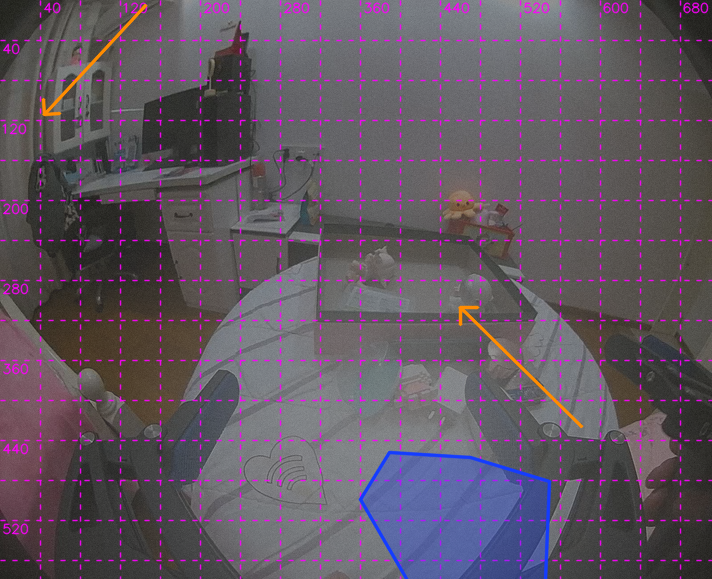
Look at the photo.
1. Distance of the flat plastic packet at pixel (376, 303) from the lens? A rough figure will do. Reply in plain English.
The depth of the flat plastic packet at pixel (376, 303) is 32 cm.
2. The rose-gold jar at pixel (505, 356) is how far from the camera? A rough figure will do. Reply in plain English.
The rose-gold jar at pixel (505, 356) appears at a camera distance of 25 cm.
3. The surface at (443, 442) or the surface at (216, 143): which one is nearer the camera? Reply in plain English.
Of the surface at (443, 442) and the surface at (216, 143), nearest the camera position is the surface at (443, 442).
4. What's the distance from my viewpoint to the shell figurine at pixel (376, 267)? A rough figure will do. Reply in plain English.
The distance from the camera to the shell figurine at pixel (376, 267) comes out to 40 cm.
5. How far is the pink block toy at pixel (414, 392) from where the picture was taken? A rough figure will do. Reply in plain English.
Measured from the camera, the pink block toy at pixel (414, 392) is 23 cm away.
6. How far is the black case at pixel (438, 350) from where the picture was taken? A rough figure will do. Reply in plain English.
The distance between the lens and the black case at pixel (438, 350) is 28 cm.
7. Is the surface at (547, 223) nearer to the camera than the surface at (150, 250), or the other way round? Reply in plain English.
Checking the surface at (150, 250) against the surface at (547, 223), the one with less depth is the surface at (547, 223).
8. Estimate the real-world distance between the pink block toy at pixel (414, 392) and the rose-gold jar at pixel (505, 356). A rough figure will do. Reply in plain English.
Taking depth into account, the pink block toy at pixel (414, 392) and the rose-gold jar at pixel (505, 356) are 11 cm apart.
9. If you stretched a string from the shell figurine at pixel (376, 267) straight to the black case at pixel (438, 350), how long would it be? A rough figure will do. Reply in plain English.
The segment joining the shell figurine at pixel (376, 267) and the black case at pixel (438, 350) has a length of 16 cm.
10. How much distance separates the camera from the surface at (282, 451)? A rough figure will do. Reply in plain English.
The distance from the camera to the surface at (282, 451) is 20 cm.
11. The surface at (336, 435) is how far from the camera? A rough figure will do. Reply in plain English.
Seen from the camera, the surface at (336, 435) lies at a depth of 21 cm.
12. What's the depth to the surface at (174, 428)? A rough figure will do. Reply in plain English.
The estimated depth of the surface at (174, 428) from the camera is 6 cm.
